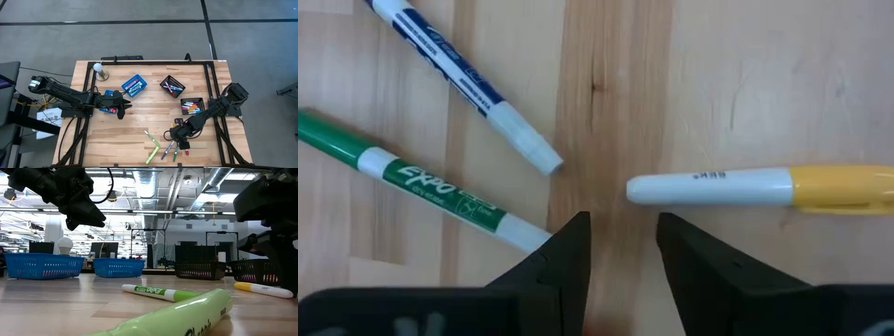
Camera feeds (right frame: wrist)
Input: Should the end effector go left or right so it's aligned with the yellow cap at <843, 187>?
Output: That's right.
